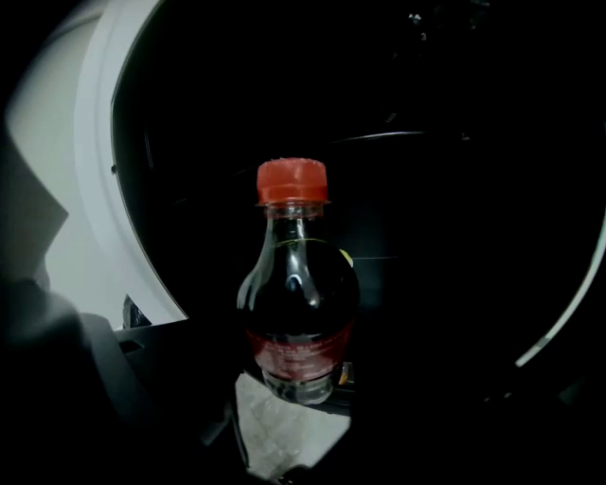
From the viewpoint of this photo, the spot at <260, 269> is 0.055m away.
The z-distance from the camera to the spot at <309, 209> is 0.054m.
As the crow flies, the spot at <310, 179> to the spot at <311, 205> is 0.010m.
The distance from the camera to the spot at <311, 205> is 0.053m.
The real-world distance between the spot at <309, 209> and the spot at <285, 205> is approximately 0.009m.
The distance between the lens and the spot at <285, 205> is 0.052m.
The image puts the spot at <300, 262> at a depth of 0.050m.
